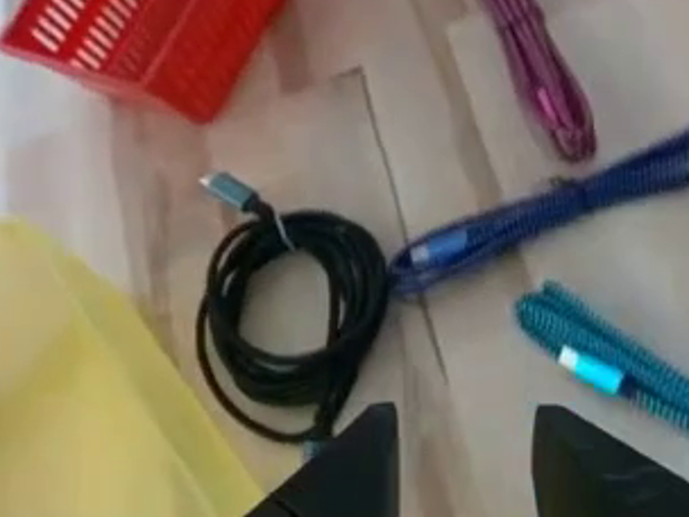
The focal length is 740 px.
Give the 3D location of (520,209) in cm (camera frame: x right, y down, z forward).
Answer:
(7.1, -1.9, 29.4)

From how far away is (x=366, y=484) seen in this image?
0.252 ft

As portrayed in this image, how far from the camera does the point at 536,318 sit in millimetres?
272

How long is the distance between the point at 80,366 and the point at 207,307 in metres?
0.08

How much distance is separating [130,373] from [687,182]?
23.5cm

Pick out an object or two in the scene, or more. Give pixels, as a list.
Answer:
- black cable [286, 314]
- purple cable [579, 200]

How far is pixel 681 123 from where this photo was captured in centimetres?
29.1

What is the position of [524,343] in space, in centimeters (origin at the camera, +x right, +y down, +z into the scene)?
(7.1, 3.3, 28.2)

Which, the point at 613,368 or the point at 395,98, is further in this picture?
the point at 395,98

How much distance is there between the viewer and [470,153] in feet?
1.06

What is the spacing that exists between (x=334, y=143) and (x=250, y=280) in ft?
0.25

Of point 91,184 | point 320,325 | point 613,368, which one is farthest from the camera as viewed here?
point 91,184

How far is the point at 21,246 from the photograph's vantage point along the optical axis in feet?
1.09

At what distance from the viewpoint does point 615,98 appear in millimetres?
307

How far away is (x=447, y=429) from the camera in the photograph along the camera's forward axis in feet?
0.93

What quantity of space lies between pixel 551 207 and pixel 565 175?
0.02 meters

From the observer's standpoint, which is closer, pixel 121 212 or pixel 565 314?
pixel 565 314

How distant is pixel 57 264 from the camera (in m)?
0.32
